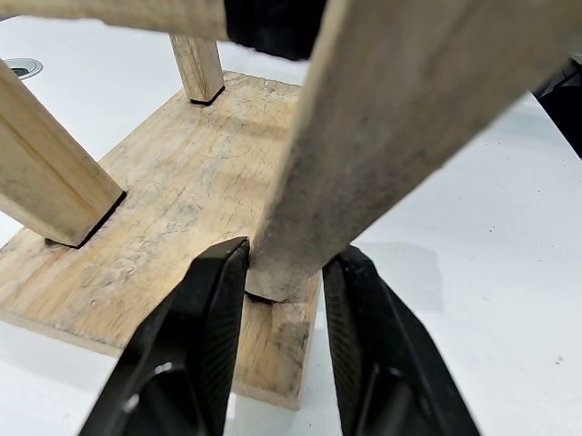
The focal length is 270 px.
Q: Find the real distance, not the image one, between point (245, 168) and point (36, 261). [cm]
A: around 11.5cm
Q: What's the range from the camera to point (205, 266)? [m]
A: around 0.070m
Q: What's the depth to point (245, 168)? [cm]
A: around 18.0cm
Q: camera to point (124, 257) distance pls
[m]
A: around 0.127m
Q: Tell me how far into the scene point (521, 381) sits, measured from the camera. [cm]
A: around 12.7cm
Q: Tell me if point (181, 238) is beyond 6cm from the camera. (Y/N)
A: Y
